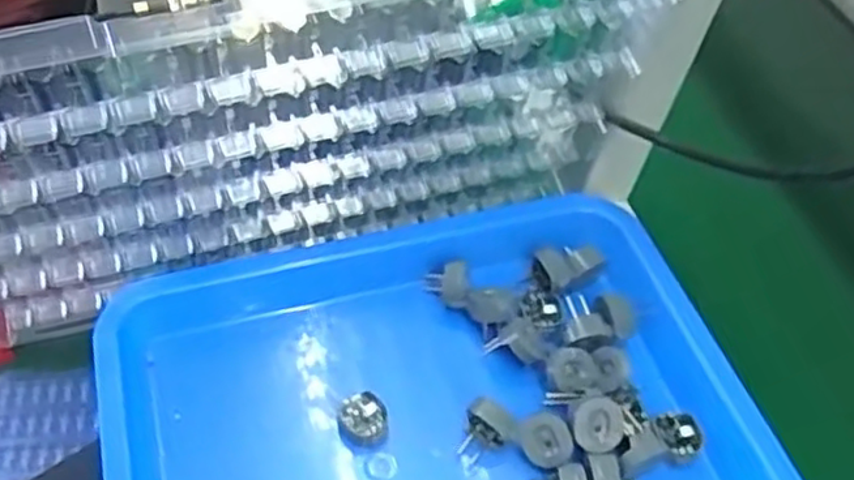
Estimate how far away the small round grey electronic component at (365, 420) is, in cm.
43.7
